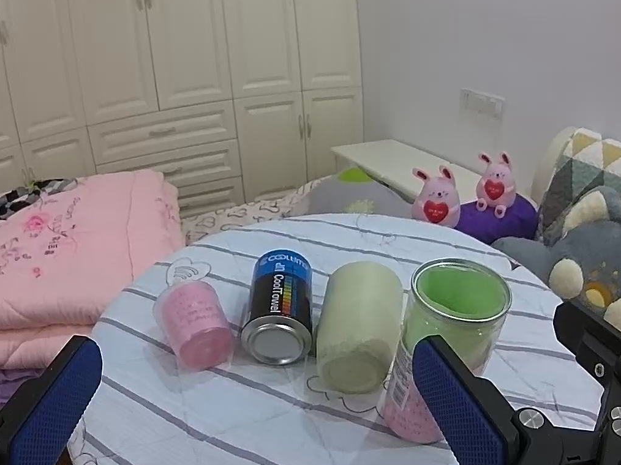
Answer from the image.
The real-world width of the small pink cup located at 196,327 is close to 60 mm.
Seen from the camera, the can located at 280,311 lies at a depth of 317 mm.
From one end to the other, the small pink cup located at 196,327 is roughly 87 mm.
The distance from the camera to the small pink cup located at 196,327 is 324 mm.
From the pale green cup located at 358,327 to the can located at 280,311 it is 68 mm.
